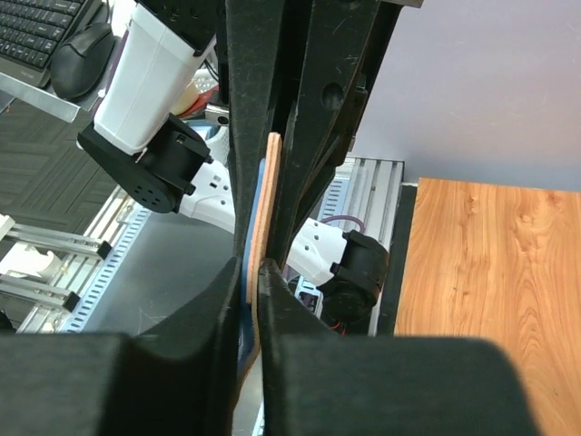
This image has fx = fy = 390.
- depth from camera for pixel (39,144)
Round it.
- About 252 cm.
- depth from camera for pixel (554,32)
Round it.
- About 50 cm.
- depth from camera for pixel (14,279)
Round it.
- About 70 cm.
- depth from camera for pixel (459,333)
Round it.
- About 54 cm.
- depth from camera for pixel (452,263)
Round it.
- About 60 cm.
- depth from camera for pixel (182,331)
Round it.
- About 8 cm.
